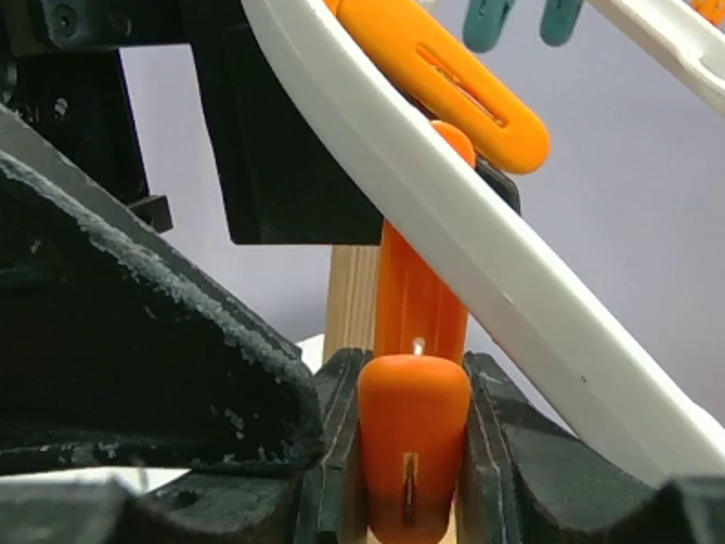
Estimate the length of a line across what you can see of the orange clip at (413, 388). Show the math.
Real size ≈ 1.6 cm
Opposite edges: (361, 381), (469, 396)
Size in pixels = √((469 - 361)² + (396 - 381)²) = 109 px
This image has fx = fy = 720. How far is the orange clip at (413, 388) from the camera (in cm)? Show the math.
Depth = focal length · real size / size in pixels = 720 · 1.6 / 109 = 10.6 cm
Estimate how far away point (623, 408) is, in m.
0.091
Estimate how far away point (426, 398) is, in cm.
10.1
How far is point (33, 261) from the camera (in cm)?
7.6
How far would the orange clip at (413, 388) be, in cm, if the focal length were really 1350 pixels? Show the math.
Depth = focal length · real size / size in pixels = 1350 · 1.6 / 109 = 19.8 cm
